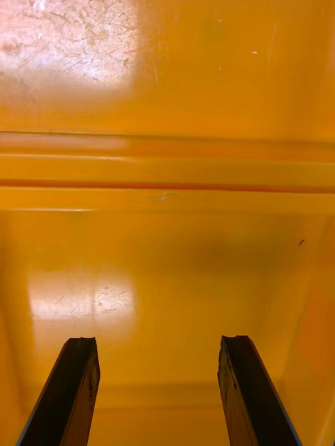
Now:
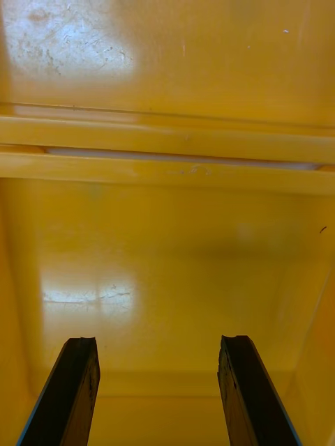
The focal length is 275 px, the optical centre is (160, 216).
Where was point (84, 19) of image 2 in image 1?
[56, 48]
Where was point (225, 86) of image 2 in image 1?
[198, 106]
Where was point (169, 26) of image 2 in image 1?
[140, 51]
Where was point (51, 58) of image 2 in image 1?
[26, 86]
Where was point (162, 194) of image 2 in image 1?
[144, 213]
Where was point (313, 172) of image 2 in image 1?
[282, 194]
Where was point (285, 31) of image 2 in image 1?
[255, 52]
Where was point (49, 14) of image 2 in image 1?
[22, 44]
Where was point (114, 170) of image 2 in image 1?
[89, 200]
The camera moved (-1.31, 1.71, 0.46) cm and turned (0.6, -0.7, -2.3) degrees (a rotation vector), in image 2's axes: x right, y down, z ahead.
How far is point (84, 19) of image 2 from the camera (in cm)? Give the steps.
Match in image 1: (56, 48)
Lens distortion: small
With the camera's turn undone = (56, 48) rotated by (-0.6, 0.7, 2.3) degrees = (67, 49)
Shift in y = 49 - 19 = 30 px
Pixels from centre = 49 - 216 = -167 px
Depth = (focal length * move down - pixels from centre * move ahead) / shift = (275 * 1.71 - (-167) * 0.46) / 30 = (470.25 - (-76.82)) / 30 = 547.07 / 30 = 18.2 cm
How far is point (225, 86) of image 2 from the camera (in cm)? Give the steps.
Match in image 1: (198, 106)
Lens distortion: small
With the camera's turn undone = (198, 106) rotated by (-0.6, 0.7, 2.3) degrees = (206, 111)
Shift in y = 111 - 86 = 25 px
Pixels from centre = 111 - 216 = -105 px
Depth = (focal length * move down - pixels from centre * move ahead) / shift = (275 * 1.71 - (-105) * 0.46) / 25 = (470.25 - (-48.3)) / 25 = 518.55 / 25 = 20.7 cm
